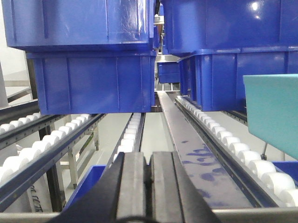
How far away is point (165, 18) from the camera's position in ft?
2.448

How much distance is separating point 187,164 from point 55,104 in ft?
1.586

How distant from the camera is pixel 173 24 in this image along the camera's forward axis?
28.23 inches

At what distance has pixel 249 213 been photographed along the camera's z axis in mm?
173

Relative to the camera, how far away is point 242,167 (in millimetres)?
294

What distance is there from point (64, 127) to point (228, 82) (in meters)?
0.437

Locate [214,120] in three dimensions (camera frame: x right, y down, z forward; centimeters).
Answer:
(16.7, 4.5, 54.2)

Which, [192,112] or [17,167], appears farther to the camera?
[192,112]

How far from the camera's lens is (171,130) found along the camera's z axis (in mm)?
459

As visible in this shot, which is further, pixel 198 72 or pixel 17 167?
pixel 198 72

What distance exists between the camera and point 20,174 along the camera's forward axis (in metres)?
0.306

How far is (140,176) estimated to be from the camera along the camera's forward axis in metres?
0.093

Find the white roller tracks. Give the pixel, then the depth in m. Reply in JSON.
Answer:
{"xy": [223, 140], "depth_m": 0.396}

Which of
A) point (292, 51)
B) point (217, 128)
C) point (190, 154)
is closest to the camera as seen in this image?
point (190, 154)

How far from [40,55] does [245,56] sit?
21.43 inches

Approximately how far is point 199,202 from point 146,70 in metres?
0.564

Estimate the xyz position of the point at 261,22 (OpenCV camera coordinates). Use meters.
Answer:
(0.340, -0.227, 0.668)

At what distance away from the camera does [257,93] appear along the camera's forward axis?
39.2cm
